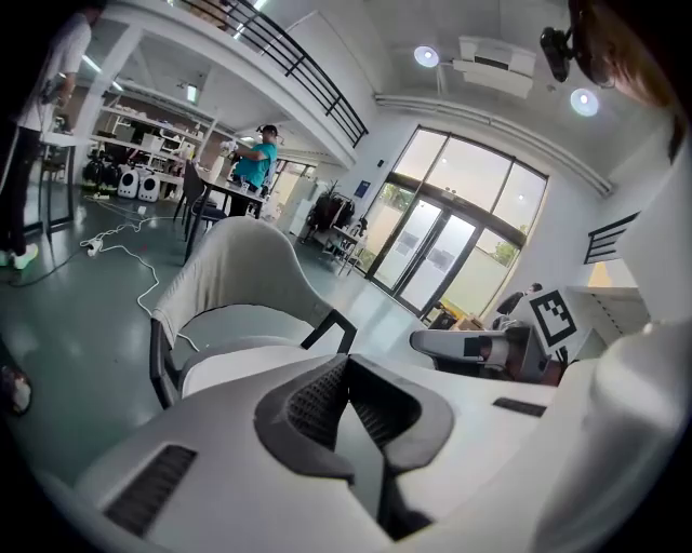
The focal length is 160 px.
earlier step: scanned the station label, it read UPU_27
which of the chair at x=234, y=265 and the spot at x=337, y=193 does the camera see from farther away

The spot at x=337, y=193

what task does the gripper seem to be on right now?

Not clear, the jaws look empty and no object is obviously being handled.

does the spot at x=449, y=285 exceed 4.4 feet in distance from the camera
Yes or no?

Yes

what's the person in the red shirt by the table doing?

shirt is teal, not red; seems to be handling something at the table

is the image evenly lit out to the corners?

No, the room is bright but the corners go black from the fisheye lens.

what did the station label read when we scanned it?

UPU_27

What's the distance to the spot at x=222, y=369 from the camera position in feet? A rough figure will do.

Roughly 1 foot

